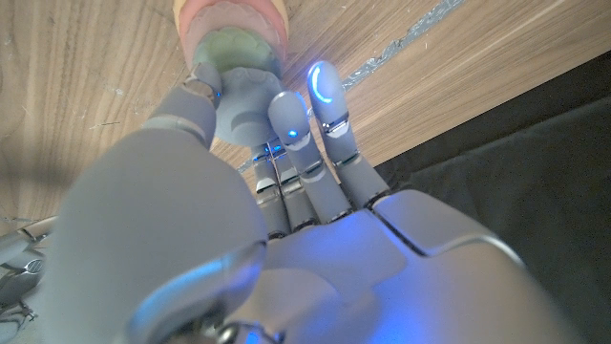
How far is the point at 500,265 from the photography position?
0.053 m

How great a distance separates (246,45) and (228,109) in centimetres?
4.2

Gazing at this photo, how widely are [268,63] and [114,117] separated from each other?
0.221 m

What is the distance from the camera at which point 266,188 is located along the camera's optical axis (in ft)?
0.448

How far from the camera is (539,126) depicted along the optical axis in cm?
33.0

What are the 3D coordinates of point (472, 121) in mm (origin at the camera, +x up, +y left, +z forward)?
(92, -311, 388)

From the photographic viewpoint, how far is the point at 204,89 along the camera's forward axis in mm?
100

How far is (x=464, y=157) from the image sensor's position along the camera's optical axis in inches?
15.08

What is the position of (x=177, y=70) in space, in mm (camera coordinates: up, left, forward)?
(98, 124, 214)

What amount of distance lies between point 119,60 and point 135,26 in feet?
0.131

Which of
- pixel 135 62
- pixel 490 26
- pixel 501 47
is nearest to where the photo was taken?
pixel 135 62

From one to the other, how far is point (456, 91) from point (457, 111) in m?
0.056

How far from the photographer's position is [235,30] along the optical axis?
13.6cm

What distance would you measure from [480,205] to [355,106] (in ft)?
0.855

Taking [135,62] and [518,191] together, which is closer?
[135,62]

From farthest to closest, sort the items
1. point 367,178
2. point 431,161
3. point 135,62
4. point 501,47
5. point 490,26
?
1. point 431,161
2. point 501,47
3. point 490,26
4. point 135,62
5. point 367,178

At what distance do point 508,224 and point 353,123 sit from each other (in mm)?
272

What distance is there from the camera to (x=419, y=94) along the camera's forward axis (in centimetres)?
30.8

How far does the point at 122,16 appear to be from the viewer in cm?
16.9

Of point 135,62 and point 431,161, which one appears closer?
point 135,62

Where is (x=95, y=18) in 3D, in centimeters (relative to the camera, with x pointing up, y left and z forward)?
(11.3, 16.0, 16.7)

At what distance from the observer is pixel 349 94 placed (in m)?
0.284
